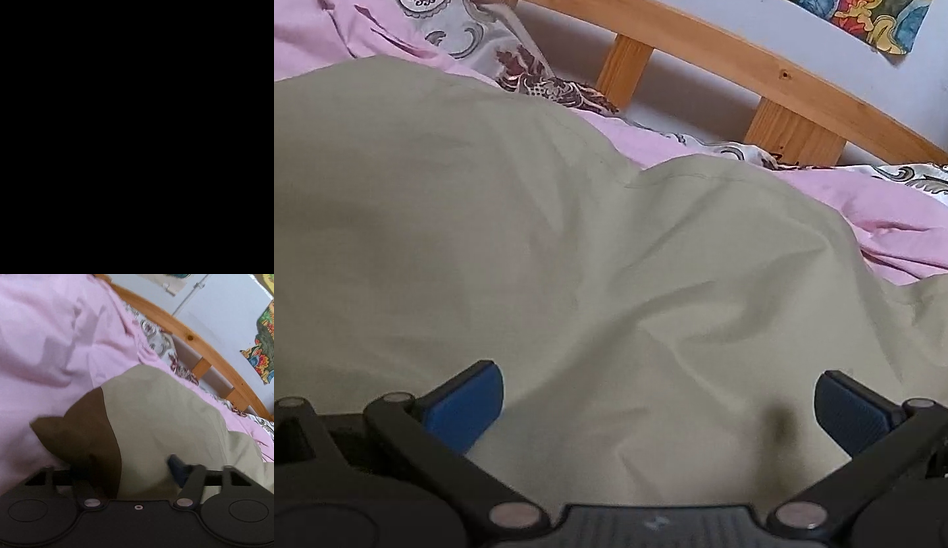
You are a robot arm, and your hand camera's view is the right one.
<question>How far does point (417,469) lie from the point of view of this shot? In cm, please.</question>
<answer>7 cm.</answer>
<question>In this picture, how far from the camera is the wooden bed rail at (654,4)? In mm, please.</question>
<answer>506 mm.</answer>
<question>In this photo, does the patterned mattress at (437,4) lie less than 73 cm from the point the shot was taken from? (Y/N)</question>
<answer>Y.</answer>
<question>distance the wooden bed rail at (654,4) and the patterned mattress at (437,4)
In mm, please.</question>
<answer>252 mm.</answer>
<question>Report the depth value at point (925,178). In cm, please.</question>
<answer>43 cm.</answer>
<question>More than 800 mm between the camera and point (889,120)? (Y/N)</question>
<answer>N.</answer>
